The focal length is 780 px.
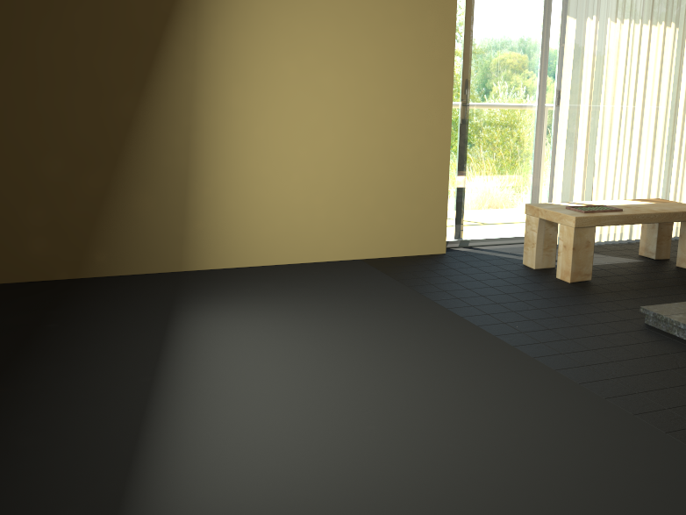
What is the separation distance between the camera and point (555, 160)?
214 inches

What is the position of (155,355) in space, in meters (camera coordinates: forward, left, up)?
(3.27, 0.77, -0.40)

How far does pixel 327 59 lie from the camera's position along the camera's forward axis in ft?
15.5

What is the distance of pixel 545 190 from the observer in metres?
5.73

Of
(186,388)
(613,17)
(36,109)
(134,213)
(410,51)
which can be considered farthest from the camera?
(613,17)

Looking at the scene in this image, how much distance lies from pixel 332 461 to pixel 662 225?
12.0 ft

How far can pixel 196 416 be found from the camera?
2.70 m

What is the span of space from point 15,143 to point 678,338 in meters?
3.51

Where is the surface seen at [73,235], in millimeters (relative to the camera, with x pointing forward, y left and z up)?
(4422, 1502, 124)

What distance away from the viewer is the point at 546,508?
213 cm

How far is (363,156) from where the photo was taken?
4941mm

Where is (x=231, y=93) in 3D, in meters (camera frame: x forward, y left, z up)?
(4.56, 0.65, 0.96)

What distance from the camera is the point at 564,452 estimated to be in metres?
2.45

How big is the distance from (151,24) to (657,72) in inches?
142

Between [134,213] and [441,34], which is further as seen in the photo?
[441,34]

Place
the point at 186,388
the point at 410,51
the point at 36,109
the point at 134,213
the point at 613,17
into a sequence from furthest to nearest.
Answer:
the point at 613,17
the point at 410,51
the point at 134,213
the point at 36,109
the point at 186,388

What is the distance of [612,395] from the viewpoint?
9.54 feet

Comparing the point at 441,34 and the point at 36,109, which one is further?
the point at 441,34

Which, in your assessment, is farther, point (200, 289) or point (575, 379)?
point (200, 289)

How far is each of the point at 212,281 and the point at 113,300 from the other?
61 cm

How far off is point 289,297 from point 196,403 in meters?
1.41

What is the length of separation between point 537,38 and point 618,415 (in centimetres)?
343

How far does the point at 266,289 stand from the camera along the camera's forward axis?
4.31 meters
